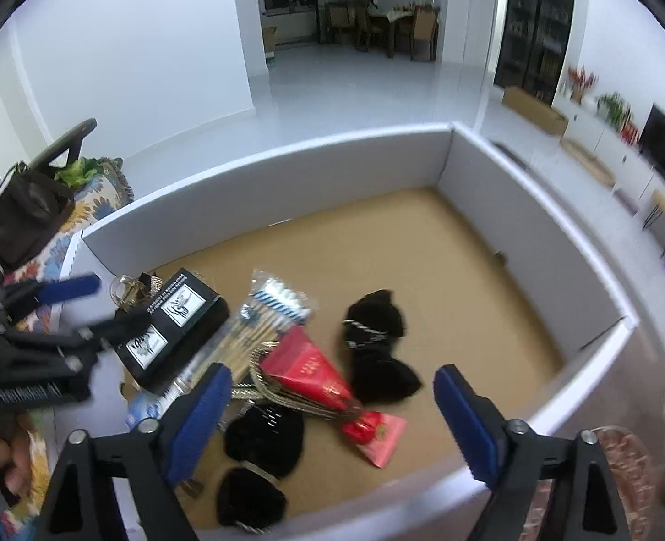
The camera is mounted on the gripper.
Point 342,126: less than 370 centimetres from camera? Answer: yep
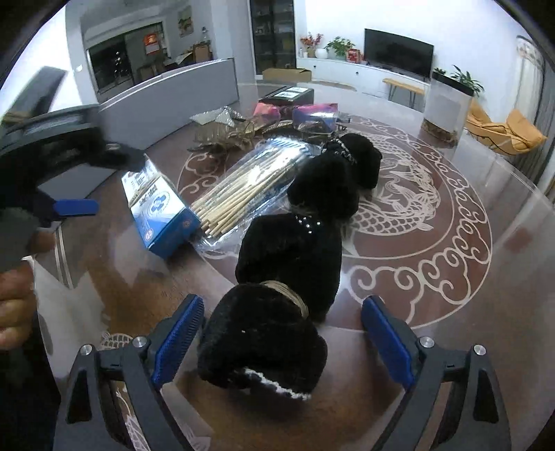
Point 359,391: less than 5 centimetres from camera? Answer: nope
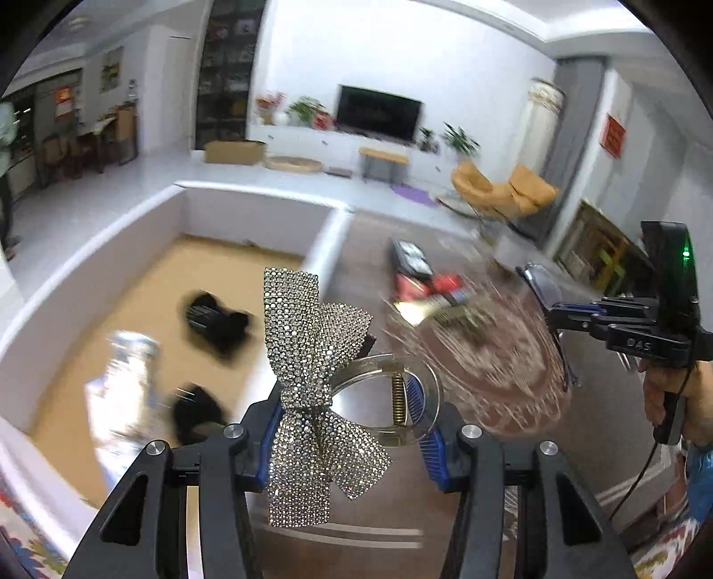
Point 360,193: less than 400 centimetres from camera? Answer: yep
